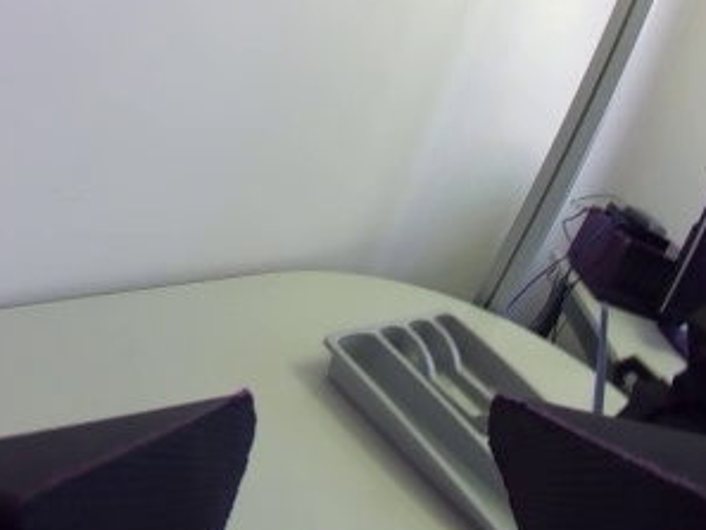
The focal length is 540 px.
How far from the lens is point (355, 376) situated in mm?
674

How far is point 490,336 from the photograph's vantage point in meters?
1.000

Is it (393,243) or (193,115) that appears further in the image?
(393,243)

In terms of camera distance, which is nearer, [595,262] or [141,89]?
[141,89]

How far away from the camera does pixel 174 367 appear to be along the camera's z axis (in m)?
0.636

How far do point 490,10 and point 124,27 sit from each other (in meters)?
0.709

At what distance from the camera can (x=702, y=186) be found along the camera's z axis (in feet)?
6.120

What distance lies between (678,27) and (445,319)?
1.781 meters

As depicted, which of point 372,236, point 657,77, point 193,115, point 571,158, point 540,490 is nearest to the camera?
point 540,490

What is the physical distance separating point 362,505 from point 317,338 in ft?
0.985

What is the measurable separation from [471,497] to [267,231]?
21.17 inches

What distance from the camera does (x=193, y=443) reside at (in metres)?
0.077

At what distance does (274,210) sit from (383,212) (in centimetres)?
28.1

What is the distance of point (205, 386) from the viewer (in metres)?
0.629

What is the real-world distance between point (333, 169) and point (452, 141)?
316 mm

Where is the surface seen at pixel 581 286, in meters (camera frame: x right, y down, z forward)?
(0.651, 0.061, 1.444)

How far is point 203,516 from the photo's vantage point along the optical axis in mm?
80

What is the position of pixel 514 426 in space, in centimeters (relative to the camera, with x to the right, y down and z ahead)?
(2.9, 2.9, 9.1)

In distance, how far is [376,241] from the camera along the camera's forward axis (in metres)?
1.109

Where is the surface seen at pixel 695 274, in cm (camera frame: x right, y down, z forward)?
(84.3, 2.2, 113.9)

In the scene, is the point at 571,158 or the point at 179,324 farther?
the point at 571,158

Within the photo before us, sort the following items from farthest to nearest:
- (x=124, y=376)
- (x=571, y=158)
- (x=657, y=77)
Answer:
1. (x=657, y=77)
2. (x=571, y=158)
3. (x=124, y=376)

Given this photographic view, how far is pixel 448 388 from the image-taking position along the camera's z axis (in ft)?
2.495
